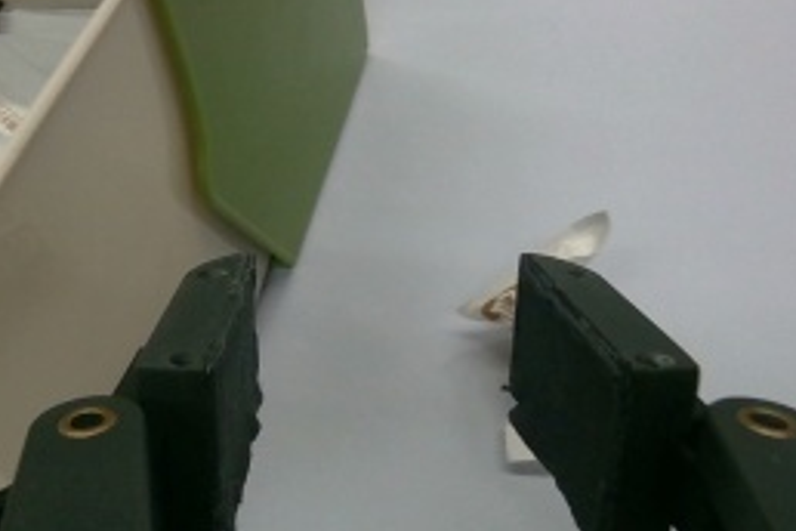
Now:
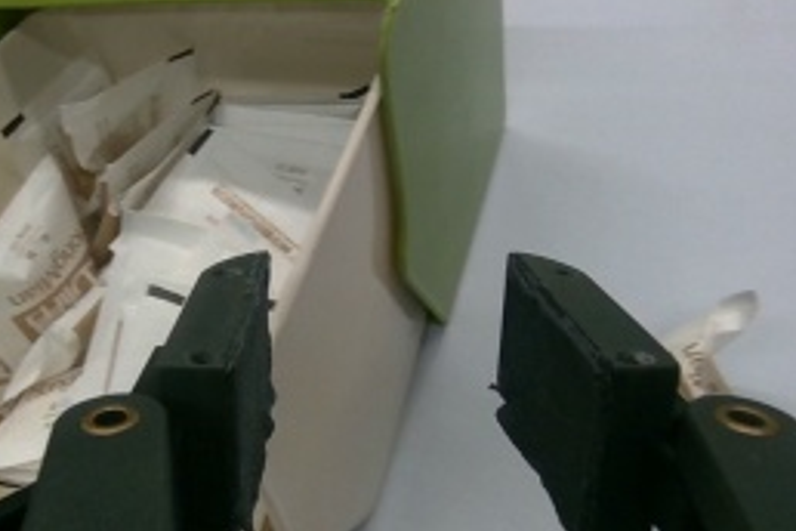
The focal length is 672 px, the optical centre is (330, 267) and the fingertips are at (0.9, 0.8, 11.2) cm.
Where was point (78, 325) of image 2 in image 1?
out of view
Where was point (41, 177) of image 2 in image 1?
out of view
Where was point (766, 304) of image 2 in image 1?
[617, 224]
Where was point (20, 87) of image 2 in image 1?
out of view
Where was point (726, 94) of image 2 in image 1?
[594, 18]
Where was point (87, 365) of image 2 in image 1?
out of view
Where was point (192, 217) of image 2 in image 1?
out of view
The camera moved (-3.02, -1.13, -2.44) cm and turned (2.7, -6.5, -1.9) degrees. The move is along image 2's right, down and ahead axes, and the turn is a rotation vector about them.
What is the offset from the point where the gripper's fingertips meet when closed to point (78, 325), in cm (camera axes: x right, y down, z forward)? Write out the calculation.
Same point in image 1: out of view, so can't triangulate
Depth ≈ 19.8 cm
Right of the camera = (x − centre x) × depth ÷ focal length = (78 − 330) × 19.8 ÷ 672 = -7.4 cm
Down from the camera = (y − centre y) × depth ÷ focal length = (325 − 267) × 19.8 ÷ 672 = 1.7 cm
From the fingertips = (right, down, depth) − fingertips = (-7.4, 1.7, 19.8) − (0.9, 0.8, 11.2) = (-8.3, 0.9, 8.6) cm
Between the fingers? no
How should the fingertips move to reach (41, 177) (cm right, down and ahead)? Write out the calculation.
Same point in image 1: out of view, so can't triangulate
Depth ≈ 22.1 cm
Right of the camera = (x − centre x) × depth ÷ focal length = (41 − 330) × 22.1 ÷ 672 = -9.5 cm
Down from the camera = (y − centre y) × depth ÷ focal length = (177 − 267) × 22.1 ÷ 672 = -3.0 cm
From the fingertips = (right, down, depth) − fingertips = (-9.5, -3.0, 22.1) − (0.9, 0.8, 11.2) = (-10.4, -3.8, 10.9) cm
Between the fingers? no
